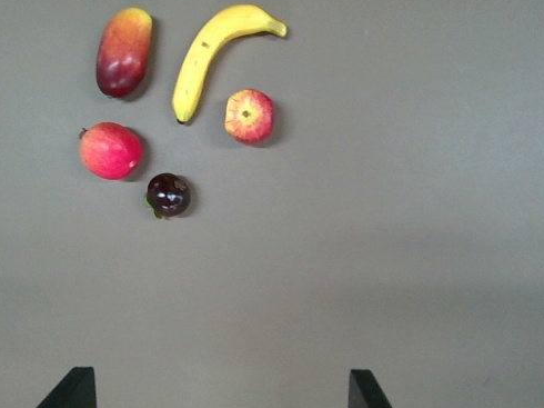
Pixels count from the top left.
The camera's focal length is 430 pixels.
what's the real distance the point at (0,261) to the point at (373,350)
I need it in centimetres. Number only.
58.3

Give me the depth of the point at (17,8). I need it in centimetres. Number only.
61.6

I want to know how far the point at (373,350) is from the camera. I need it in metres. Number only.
0.630

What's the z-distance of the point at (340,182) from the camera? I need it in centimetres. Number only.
61.9

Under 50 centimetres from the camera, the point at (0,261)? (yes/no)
No

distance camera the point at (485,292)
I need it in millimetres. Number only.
621

